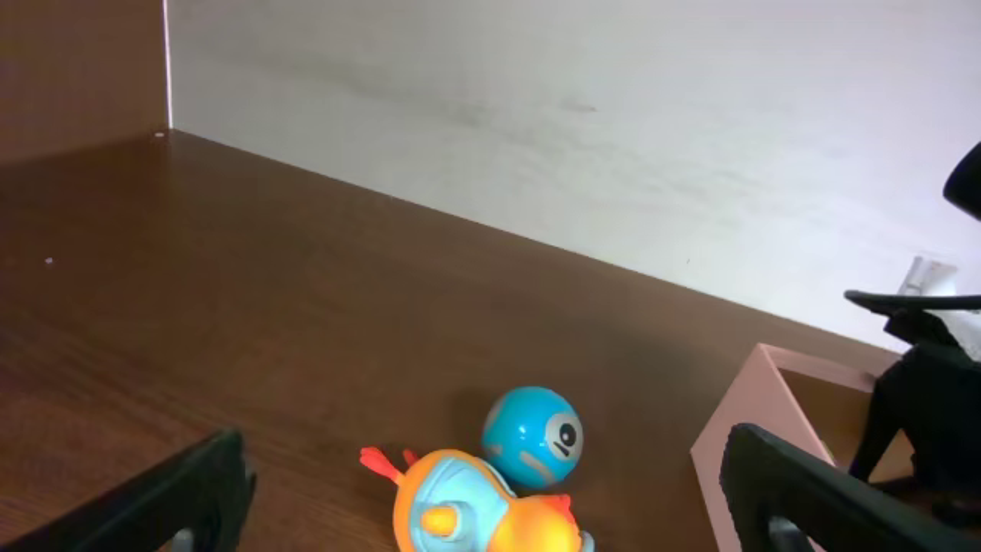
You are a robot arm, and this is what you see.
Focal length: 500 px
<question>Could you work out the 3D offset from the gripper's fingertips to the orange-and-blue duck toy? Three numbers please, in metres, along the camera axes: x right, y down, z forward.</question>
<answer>(-0.013, 0.071, 0.125)</answer>
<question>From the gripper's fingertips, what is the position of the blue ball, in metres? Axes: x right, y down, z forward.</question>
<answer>(0.023, 0.049, 0.176)</answer>
